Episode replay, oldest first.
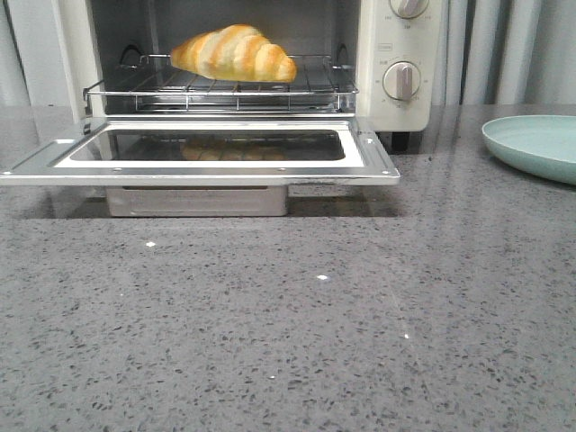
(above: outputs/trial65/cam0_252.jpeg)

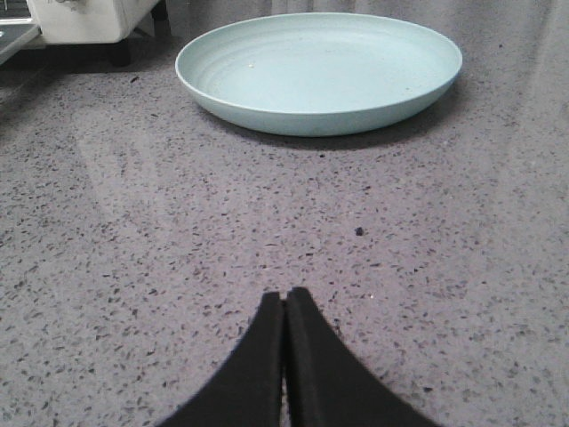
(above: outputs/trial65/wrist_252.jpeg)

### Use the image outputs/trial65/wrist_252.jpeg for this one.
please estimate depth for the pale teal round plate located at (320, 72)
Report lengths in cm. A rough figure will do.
35 cm

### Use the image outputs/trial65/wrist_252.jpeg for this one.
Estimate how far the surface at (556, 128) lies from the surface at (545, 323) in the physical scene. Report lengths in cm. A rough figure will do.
16 cm

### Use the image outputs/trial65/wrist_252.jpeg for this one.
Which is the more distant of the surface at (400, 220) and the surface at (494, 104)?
the surface at (494, 104)

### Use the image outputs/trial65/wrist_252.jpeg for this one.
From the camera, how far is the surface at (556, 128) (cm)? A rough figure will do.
27 cm

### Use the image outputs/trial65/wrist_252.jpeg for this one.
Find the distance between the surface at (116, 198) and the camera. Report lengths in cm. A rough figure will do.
23 cm

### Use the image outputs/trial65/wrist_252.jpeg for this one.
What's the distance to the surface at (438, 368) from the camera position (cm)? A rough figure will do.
15 cm

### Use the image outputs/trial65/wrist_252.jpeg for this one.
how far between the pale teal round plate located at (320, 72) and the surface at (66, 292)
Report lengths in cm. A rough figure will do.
25 cm

